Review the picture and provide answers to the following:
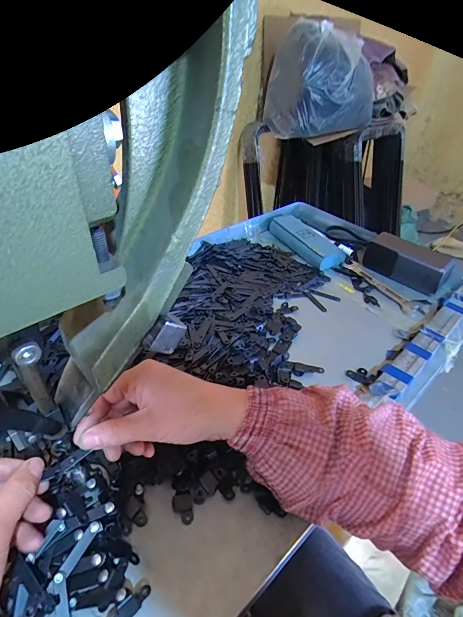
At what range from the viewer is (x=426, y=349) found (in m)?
0.452

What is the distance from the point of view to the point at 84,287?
16.5 centimetres

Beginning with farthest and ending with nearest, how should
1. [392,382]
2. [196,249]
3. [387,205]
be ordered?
[387,205], [196,249], [392,382]

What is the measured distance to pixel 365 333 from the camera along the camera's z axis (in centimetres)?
50.5

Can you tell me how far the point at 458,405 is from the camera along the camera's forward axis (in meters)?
1.500

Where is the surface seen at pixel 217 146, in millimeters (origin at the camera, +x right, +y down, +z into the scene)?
(-7, -81, 177)

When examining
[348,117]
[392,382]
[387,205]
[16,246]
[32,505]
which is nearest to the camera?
[16,246]

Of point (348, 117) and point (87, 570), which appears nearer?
point (87, 570)

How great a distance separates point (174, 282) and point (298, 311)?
357 mm

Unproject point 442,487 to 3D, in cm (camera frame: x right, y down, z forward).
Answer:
(16.0, 13.6, 27.1)

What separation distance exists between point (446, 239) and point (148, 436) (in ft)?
7.575

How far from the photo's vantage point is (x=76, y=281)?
6.36 inches

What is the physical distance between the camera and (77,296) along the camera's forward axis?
165 millimetres

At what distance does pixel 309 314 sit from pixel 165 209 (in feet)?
1.231

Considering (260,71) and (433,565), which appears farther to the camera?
(260,71)

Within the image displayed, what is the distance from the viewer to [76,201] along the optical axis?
144mm

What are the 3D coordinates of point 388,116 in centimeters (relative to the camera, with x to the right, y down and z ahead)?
(60.0, -73.5, 135.7)

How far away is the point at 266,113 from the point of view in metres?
1.306

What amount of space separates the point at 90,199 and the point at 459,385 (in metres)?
1.761

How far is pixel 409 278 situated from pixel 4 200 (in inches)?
23.02

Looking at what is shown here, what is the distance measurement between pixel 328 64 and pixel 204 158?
120.2 centimetres

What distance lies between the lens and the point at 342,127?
1.286 meters

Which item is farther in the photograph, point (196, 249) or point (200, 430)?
point (196, 249)
